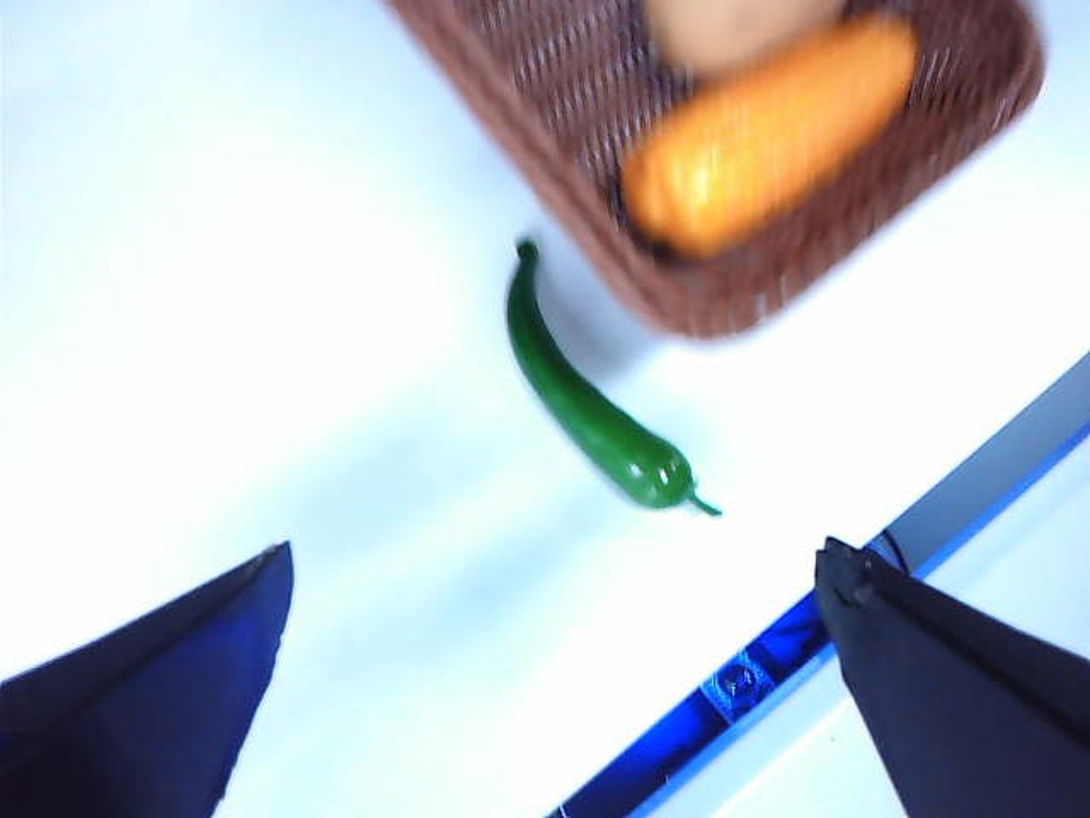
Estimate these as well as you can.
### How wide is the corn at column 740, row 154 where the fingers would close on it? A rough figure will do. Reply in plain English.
About 53 millimetres.

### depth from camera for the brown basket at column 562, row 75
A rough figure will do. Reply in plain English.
Its depth is about 367 millimetres.

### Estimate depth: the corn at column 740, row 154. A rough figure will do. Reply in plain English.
Looks like 290 millimetres.

